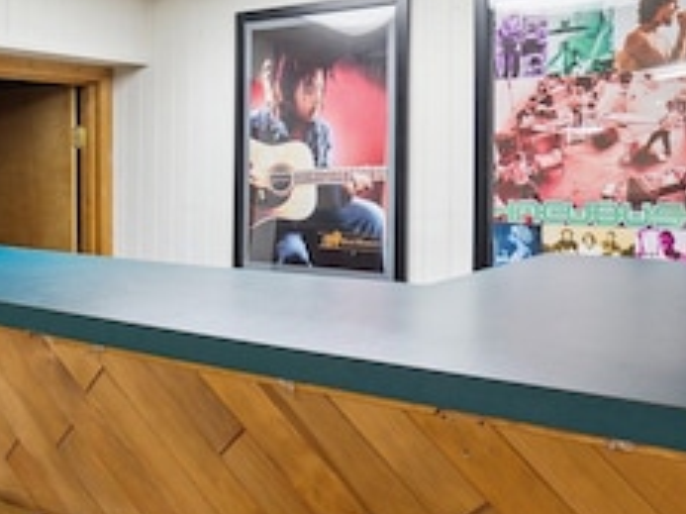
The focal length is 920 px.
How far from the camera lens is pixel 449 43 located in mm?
3141

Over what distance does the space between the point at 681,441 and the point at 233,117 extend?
291cm

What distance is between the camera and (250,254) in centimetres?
361

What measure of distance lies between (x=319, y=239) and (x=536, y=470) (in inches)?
96.6

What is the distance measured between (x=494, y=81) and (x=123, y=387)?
2000 mm

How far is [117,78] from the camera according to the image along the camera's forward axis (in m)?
3.91

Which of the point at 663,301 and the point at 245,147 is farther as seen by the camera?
the point at 245,147

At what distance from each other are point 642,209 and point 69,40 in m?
2.09

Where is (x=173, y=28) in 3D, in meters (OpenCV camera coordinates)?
(-0.71, -0.96, 3.75)

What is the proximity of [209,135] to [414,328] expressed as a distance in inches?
102

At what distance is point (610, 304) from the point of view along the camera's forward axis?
1.53 meters

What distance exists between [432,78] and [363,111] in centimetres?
27

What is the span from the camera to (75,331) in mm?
1313

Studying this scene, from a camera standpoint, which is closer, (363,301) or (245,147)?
(363,301)

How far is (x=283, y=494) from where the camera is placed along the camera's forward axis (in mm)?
1232

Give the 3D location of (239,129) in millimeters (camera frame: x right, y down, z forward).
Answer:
(-416, -503, 3586)

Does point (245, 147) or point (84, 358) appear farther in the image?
point (245, 147)

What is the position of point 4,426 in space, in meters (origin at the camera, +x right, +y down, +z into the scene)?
(-0.60, 0.30, 1.56)

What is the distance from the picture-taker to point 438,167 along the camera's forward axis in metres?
3.20

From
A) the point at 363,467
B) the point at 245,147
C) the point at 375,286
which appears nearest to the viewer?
the point at 363,467

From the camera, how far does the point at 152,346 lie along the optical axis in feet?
4.05

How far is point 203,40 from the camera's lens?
3676 millimetres

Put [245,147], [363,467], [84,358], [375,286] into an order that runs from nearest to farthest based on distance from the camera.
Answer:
1. [363,467]
2. [84,358]
3. [375,286]
4. [245,147]
